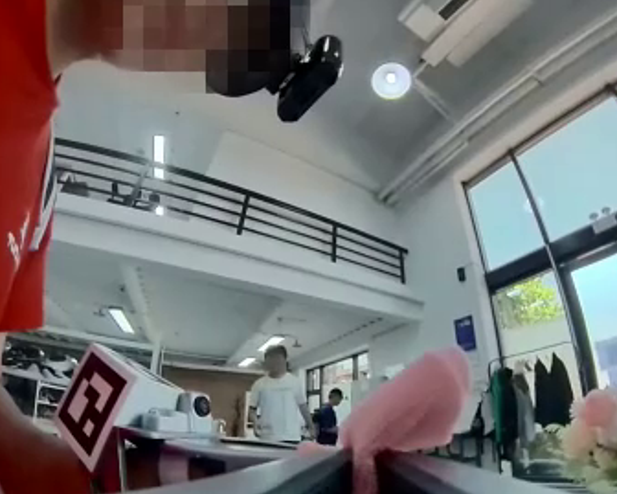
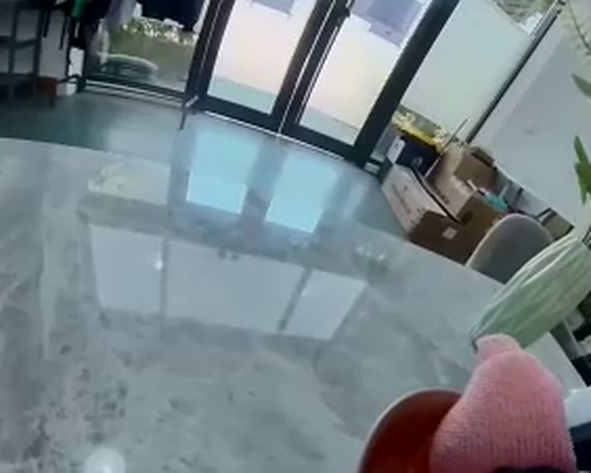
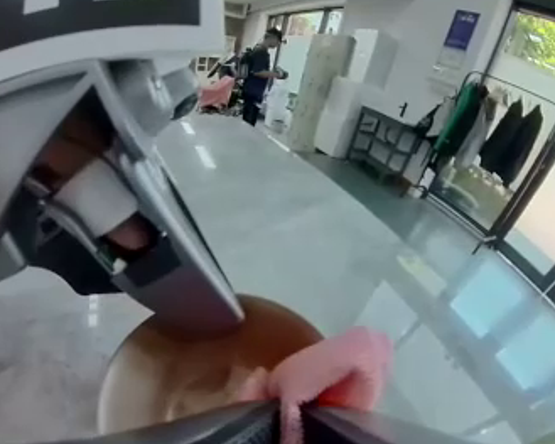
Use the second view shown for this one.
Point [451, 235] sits 232cm from the camera.
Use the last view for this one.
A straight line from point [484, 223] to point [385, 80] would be 214cm long.
